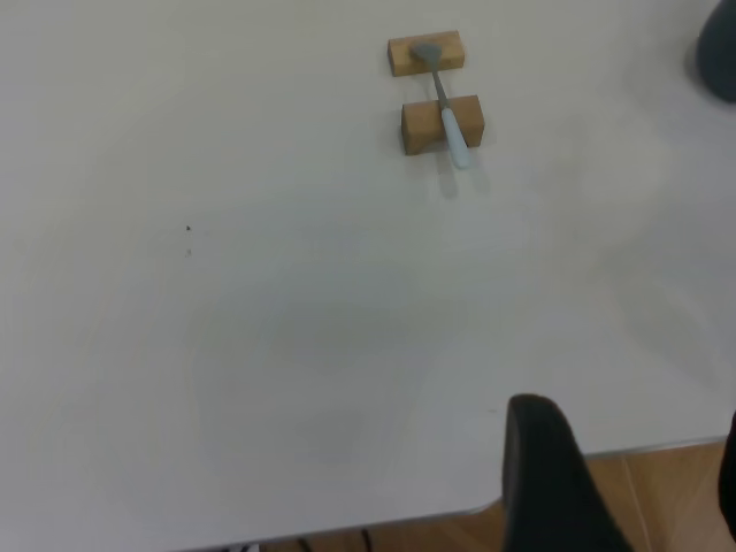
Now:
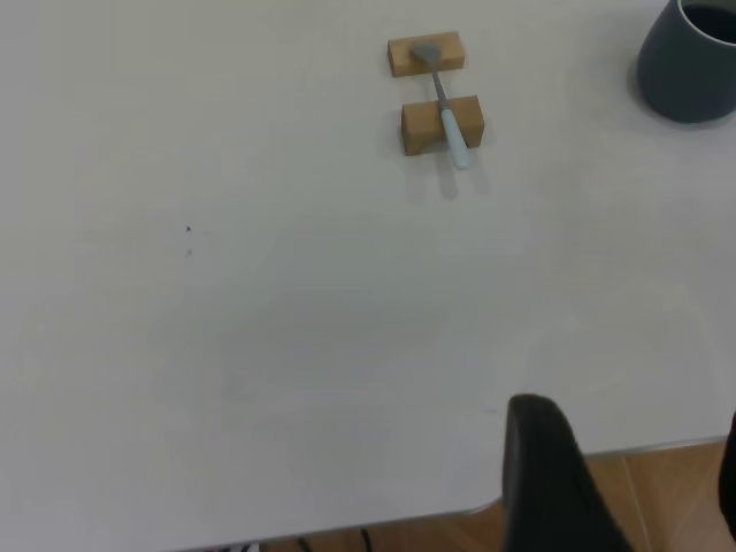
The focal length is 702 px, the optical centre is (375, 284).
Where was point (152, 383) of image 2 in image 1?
[152, 383]
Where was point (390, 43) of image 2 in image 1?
[390, 42]
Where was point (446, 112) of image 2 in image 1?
[446, 111]
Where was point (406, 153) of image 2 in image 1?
[406, 153]
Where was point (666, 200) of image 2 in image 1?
[667, 200]
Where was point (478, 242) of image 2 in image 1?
[479, 241]
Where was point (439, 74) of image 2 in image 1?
[439, 73]
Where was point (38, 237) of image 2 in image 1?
[38, 237]
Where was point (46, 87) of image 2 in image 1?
[46, 87]
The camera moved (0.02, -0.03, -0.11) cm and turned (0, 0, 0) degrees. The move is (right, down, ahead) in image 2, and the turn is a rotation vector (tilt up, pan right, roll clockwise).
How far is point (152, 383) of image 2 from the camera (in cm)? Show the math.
In image 1: (152, 383)
Lens distortion: small
With the camera's turn undone = (152, 383) rotated by (0, 0, 0) degrees = (152, 383)
Disparity in x = 152 − 152 = 0 px, too small to triangulate
Estimated depth ≈ 48.2 cm
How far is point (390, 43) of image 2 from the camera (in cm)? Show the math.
In image 1: (390, 42)
Lens distortion: small
With the camera's turn undone = (390, 42) rotated by (0, 0, 0) degrees = (390, 42)
Disparity in y = 42 − 43 = -1 px, too small to triangulate
Estimated depth ≈ 60.6 cm
